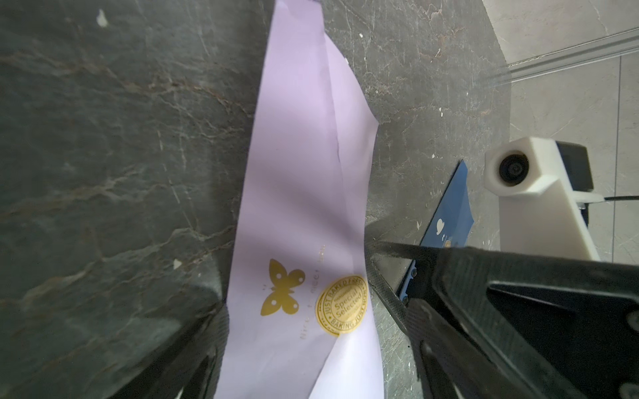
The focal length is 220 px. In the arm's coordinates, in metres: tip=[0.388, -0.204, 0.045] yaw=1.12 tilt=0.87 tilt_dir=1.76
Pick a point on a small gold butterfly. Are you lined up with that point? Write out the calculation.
Small gold butterfly: at (285, 281)
Spot straight below the gripper: (282, 295)
Error right in the picture ≈ 0.001 m
Error up in the picture ≈ 0.006 m
Picture right, in the arm's axes = (cos(yaw), sin(yaw)) = (cos(1.12), sin(1.12)) = (0.436, 0.900)
Picture up, in the arm's axes = (-sin(yaw), cos(yaw)) = (-0.900, 0.436)
Move = error right · picture right + error up · picture up = 0.001 · (0.436, 0.900) + 0.006 · (-0.900, 0.436) = (-0.005, 0.004) m
New position = tip + move = (0.388, -0.204) + (-0.005, 0.004) = (0.383, -0.200) m
Distance to move = √((-0.005)² + 0.004²) = 0.006 m
Lined up (within 0.02 m)? 0.006 < 0.02, so yes
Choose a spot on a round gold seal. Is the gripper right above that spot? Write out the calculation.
Round gold seal: at (340, 306)
Spot straight below the gripper: (282, 295)
Error right in the picture ≈ 0.039 m
Error up in the picture ≈ -0.016 m
Picture right, in the arm's axes = (cos(yaw), sin(yaw)) = (cos(1.12), sin(1.12)) = (0.436, 0.900)
Picture up, in the arm's axes = (-sin(yaw), cos(yaw)) = (-0.900, 0.436)
Move = error right · picture right + error up · picture up = 0.039 · (0.436, 0.900) + (-0.016) · (-0.900, 0.436) = (0.031, 0.028) m
New position = tip + move = (0.388, -0.204) + (0.031, 0.028) = (0.419, -0.176) m
Distance to move = √(0.031² + 0.028²) = 0.042 m
Lined up (within 0.02 m)? 0.042 ≥ 0.02, so no
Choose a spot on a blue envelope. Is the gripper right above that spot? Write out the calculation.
Blue envelope: at (451, 223)
Spot straight below the gripper: (282, 295)
Error right in the picture ≈ 0.256 m
Error up in the picture ≈ 0.011 m
Picture right, in the arm's axes = (cos(yaw), sin(yaw)) = (cos(1.12), sin(1.12)) = (0.436, 0.900)
Picture up, in the arm's axes = (-sin(yaw), cos(yaw)) = (-0.900, 0.436)
Move = error right · picture right + error up · picture up = 0.256 · (0.436, 0.900) + 0.011 · (-0.900, 0.436) = (0.102, 0.235) m
New position = tip + move = (0.388, -0.204) + (0.102, 0.235) = (0.490, 0.031) m
Distance to move = √(0.102² + 0.235²) = 0.256 m
Lined up (within 0.02 m)? 0.256 ≥ 0.02, so no
